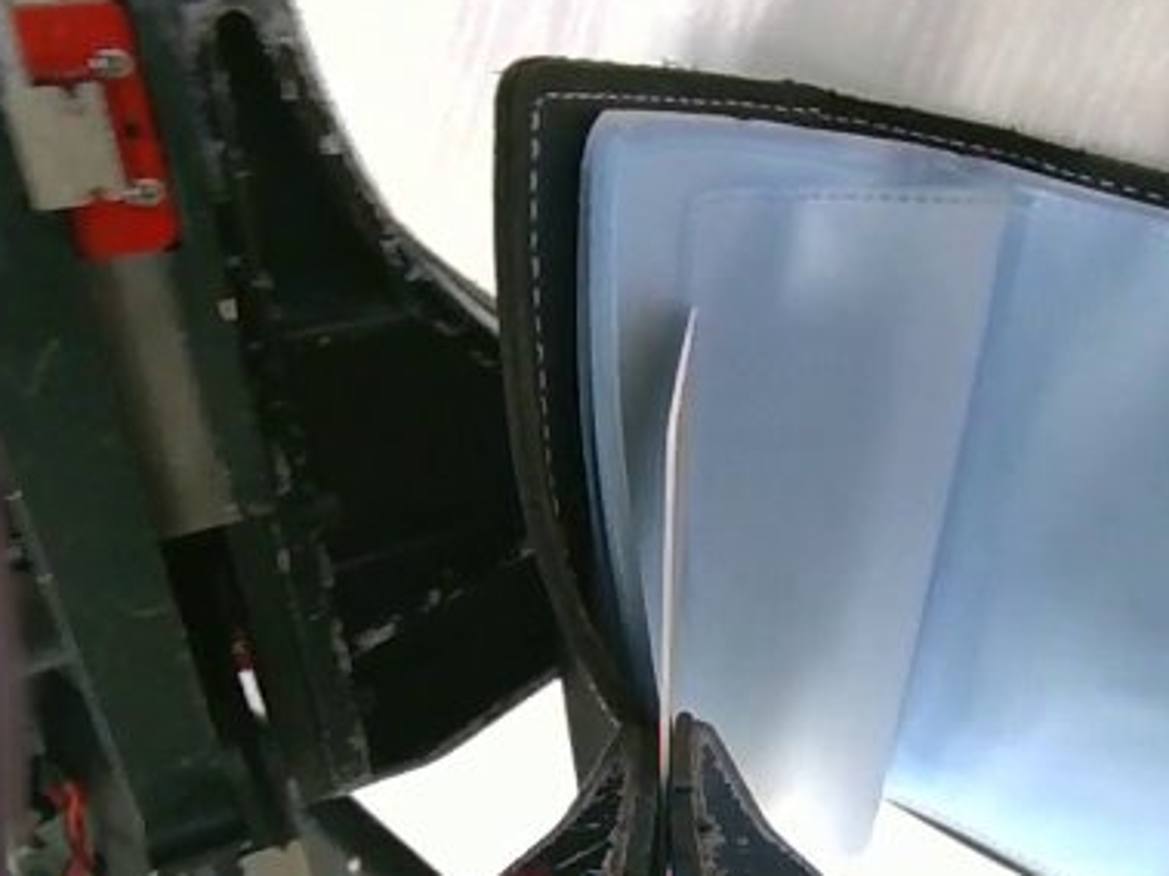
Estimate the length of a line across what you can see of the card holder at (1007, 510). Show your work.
Real size ≈ 10.5 cm
Opposite edges: (928, 821), (1098, 160)
Apparent size = sqrt((1098 - 928)^2 + (821 - 160)^2) = 683 px
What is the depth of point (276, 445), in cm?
12.2
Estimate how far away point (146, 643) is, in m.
0.119
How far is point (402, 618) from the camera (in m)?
0.152
